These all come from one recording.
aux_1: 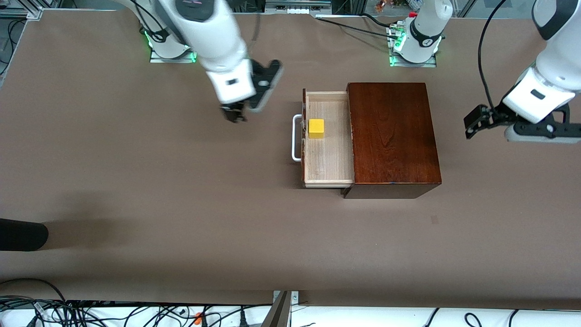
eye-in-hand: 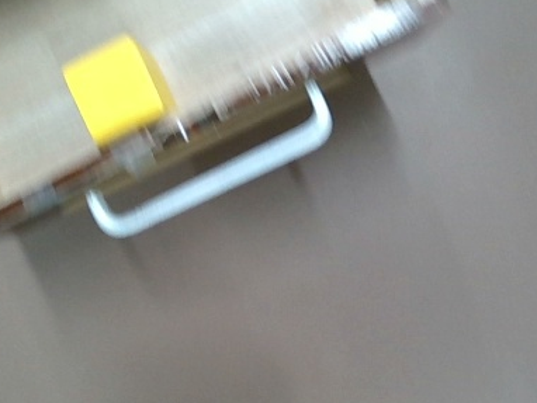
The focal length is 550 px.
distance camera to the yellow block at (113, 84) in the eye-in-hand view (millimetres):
325
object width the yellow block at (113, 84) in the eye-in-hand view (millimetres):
50
